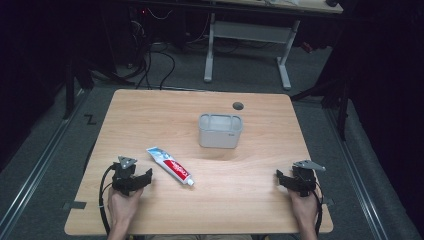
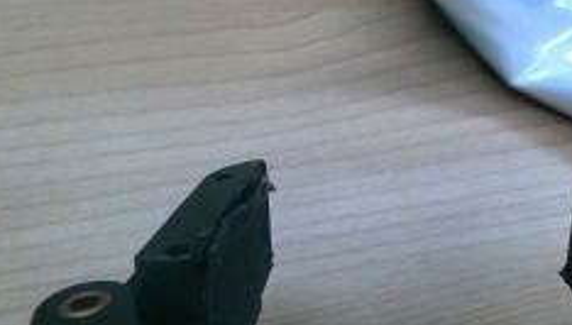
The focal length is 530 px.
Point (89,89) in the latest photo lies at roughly 153 mm from the camera.
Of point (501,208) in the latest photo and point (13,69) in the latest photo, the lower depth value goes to point (501,208) in the latest photo.
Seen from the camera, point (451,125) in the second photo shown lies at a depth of 140 mm.
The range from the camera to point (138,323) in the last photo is 65 mm.
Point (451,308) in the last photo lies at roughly 117 mm from the camera.
